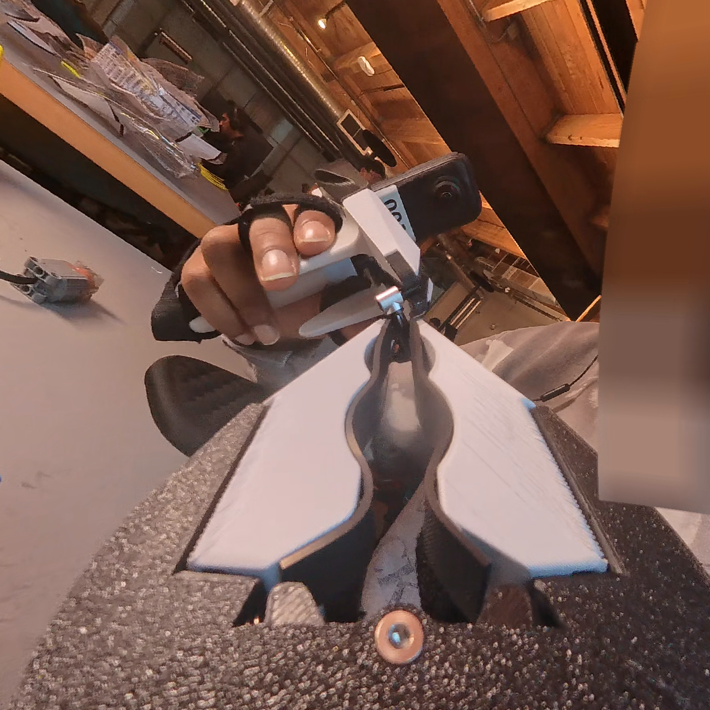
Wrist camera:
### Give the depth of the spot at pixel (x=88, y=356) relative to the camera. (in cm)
Roughly 32.1 cm

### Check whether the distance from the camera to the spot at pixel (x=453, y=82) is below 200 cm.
No

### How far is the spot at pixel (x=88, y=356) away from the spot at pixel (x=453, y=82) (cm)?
Roughly 443.8 cm

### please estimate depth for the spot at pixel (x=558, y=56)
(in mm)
Roughly 3477 mm

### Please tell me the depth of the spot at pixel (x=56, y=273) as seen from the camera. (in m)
Roughly 0.335 m

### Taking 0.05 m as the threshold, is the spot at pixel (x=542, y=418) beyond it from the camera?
Yes

